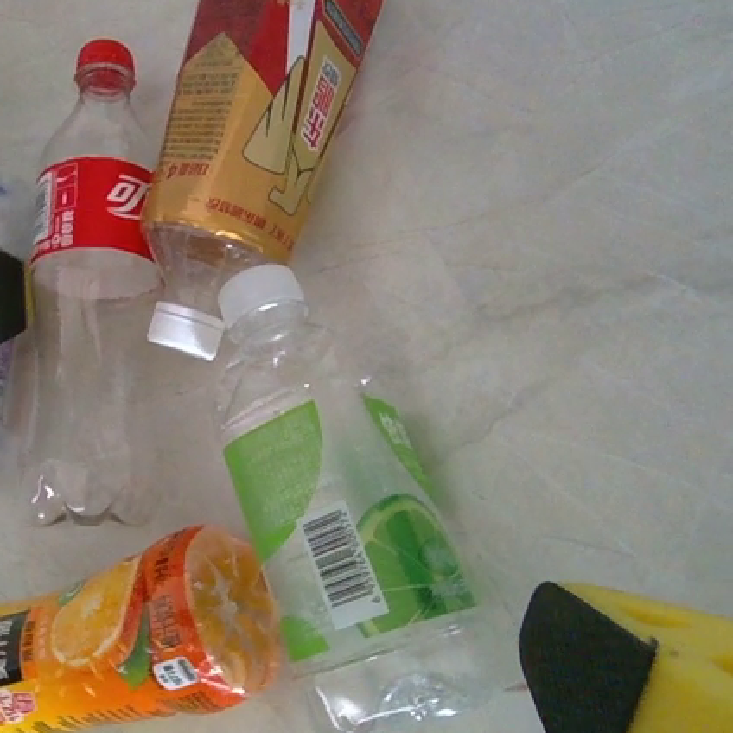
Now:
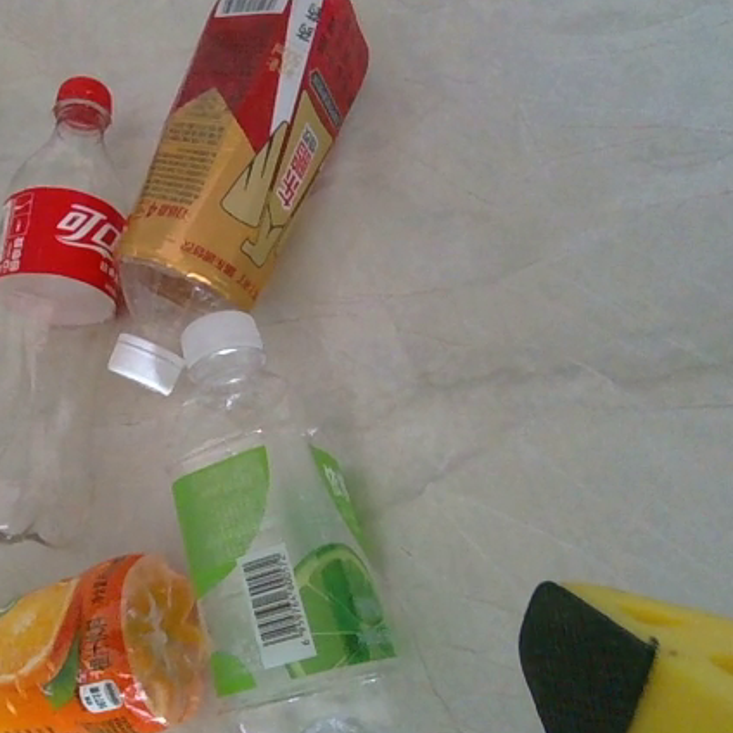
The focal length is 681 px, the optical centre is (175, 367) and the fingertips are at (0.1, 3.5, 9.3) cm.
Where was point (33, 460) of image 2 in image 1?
[97, 439]
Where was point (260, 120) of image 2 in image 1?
[274, 59]
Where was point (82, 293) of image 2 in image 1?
[125, 263]
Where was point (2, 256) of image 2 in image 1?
[49, 231]
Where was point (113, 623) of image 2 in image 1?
[179, 599]
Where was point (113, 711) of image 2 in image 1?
[189, 686]
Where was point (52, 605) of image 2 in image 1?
[117, 586]
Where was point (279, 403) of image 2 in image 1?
[325, 355]
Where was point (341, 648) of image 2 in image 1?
[415, 602]
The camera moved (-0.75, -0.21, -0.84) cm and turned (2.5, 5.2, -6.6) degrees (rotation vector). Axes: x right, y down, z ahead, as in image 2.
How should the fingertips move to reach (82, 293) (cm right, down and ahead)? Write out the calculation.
Same point in image 1: (125, 263)
Lens distortion: small
Without the rotation = (125, 263) rotated by (-2.5, -5.2, 6.6) degrees = (74, 284)
Shift in y = 284 - 293 = -9 px, too small to triangulate
Depth ≈ 32.3 cm
Right of the camera = (x - centre x) × depth / focal length = (82 - 175) × 32.3 / 681 = -4.4 cm
Down from the camera = (y - centre y) × depth / focal length = (293 - 367) × 32.3 / 681 = -3.5 cm
Offset = (right, down, depth) - fingertips = (-4.4, -3.5, 32.3) - (0.1, 3.5, 9.3) = (-4.5, -7.0, 23.0) cm
Is that point where the fingertips would close? no
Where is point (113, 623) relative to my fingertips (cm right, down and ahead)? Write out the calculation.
Same point in image 1: (179, 599)
Lens distortion: small
Without the rotation = (179, 599) rotated by (-2.5, -5.2, 6.6) degrees = (88, 629)
Shift in x = 88 - 113 = -25 px
Pixels from centre = 88 - 175 = -87 px
Depth = (focal length × move right - pixels from centre × move ahead) / shift = (681 × (-0.75) - (-87) × (-0.84)) / (-25) = (-510.75 - 73.08) / (-25) = -583.83 / (-25) = 23.4 cm
Right of the camera = (x - centre x) × depth / focal length = (113 - 175) × 23.4 / 681 = -2.1 cm
Down from the camera = (y - centre y) × depth / focal length = (623 - 367) × 23.4 / 681 = 8.8 cm
Offset = (right, down, depth) - fingertips = (-2.1, 8.8, 23.4) - (0.1, 3.5, 9.3) = (-2.2, 5.3, 14.1) cm
Is that point where the fingertips would close? no
